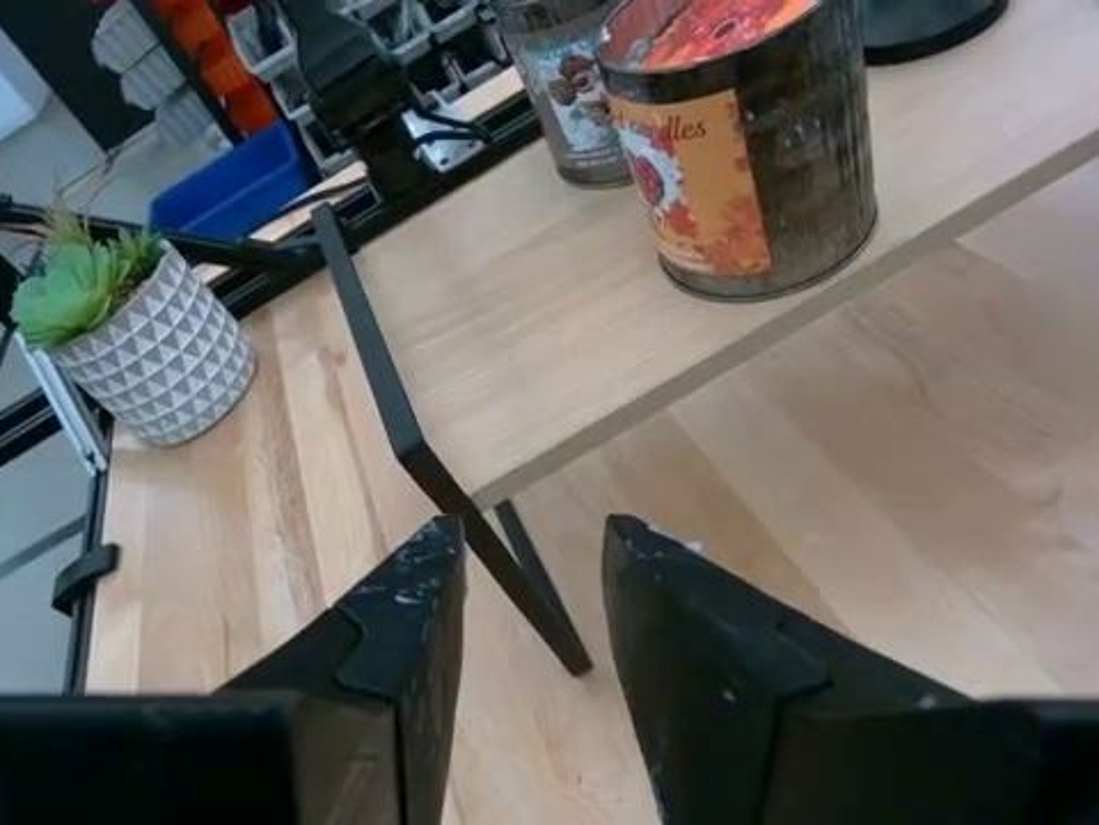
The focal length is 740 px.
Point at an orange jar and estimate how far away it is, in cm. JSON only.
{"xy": [742, 138], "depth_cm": 21.4}
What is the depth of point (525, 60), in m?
0.32
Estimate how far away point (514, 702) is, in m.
0.36
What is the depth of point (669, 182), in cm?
23.7
